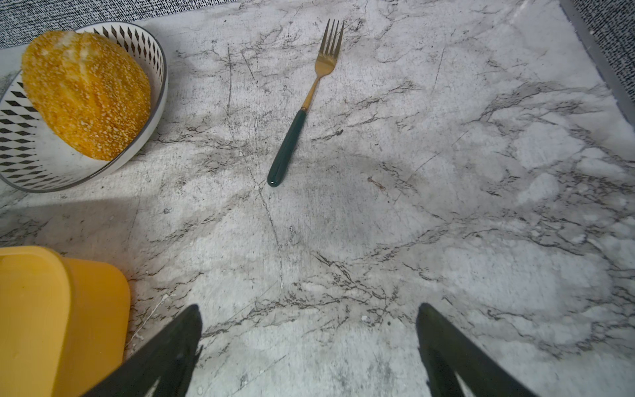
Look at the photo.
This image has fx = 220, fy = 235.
**Question:** Is a left pan the correct fix for the patterned plate at column 47, row 163 being off-centre?
**Answer:** yes

**Question:** In a list sorted by decreasing x-coordinate, would an object exactly at the image centre come after or before the patterned plate at column 47, row 163?
**Answer:** before

